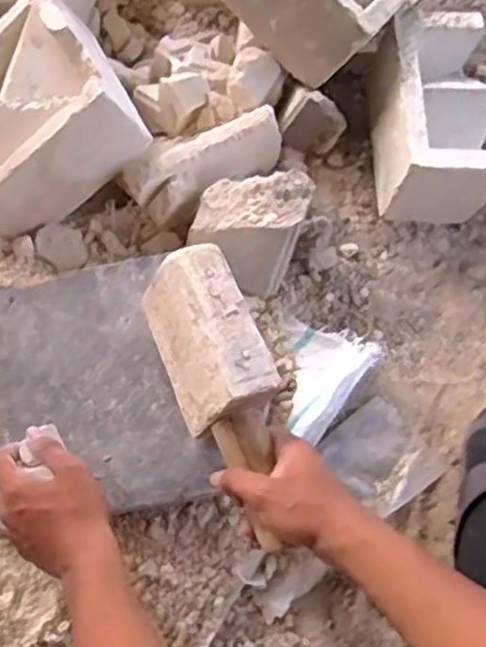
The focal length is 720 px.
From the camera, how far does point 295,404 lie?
2.406 feet

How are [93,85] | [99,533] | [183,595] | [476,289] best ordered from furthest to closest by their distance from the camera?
[476,289] > [93,85] > [183,595] > [99,533]

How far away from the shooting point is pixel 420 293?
821 mm

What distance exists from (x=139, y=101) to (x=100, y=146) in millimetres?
125

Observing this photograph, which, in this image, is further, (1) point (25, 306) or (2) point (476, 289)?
(2) point (476, 289)

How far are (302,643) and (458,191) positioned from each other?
0.486 metres

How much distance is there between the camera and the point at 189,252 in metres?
0.595

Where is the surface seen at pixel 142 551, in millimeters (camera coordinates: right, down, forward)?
(-91, 208, 627)

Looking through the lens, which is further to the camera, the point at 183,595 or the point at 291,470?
the point at 183,595

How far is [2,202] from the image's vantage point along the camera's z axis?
734mm

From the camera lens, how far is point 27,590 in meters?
0.593

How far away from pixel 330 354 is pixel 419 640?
35.6cm

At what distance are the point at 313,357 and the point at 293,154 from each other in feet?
0.824

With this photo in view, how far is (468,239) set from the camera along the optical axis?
85.9 centimetres

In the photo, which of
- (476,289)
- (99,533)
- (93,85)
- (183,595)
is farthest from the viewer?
(476,289)

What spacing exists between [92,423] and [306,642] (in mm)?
281

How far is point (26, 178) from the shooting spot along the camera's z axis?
0.726 metres

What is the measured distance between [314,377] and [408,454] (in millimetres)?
117

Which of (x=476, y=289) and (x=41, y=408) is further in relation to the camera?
(x=476, y=289)

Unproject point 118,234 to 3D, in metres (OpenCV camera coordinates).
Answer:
(-0.143, -0.099, 0.811)

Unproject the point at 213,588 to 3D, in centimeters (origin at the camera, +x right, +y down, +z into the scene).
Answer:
(-2.7, 24.3, 64.0)

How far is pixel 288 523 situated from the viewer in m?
0.526

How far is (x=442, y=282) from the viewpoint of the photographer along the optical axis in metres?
0.830
